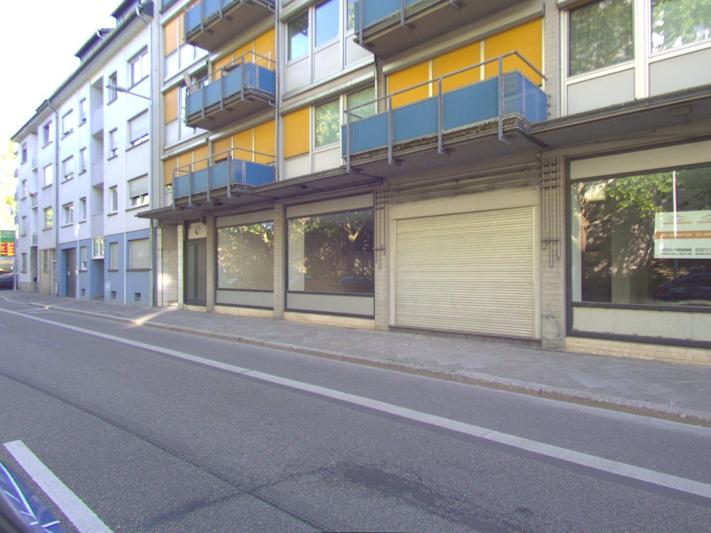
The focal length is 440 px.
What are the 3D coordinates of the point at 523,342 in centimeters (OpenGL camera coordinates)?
(315, -137, -821)

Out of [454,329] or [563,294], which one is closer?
[563,294]

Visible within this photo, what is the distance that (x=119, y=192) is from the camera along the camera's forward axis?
21.9 m

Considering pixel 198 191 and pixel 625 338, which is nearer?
pixel 625 338

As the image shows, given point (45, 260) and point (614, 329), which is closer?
point (614, 329)

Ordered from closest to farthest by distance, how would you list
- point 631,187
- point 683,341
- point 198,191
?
point 683,341, point 631,187, point 198,191

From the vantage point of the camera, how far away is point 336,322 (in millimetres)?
11678

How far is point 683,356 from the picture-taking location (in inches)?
259

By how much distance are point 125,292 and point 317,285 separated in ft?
30.7

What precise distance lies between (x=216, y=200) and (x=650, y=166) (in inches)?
430

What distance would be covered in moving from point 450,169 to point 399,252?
7.20 feet

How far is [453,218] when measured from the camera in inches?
367

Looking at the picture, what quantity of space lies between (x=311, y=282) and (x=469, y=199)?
11221 mm

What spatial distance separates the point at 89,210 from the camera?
82.4 ft

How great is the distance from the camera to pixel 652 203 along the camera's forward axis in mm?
12736

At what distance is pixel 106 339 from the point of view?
11.1m

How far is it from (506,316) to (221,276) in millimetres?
10855

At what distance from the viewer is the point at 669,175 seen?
716 centimetres

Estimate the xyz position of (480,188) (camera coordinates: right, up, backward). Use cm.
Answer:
(252, 151, -884)

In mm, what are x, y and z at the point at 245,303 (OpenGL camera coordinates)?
(-3545, -1159, -14510)

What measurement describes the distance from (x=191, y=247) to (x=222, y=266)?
6.21ft

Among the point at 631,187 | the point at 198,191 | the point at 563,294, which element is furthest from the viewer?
the point at 198,191

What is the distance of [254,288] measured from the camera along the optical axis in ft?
56.2
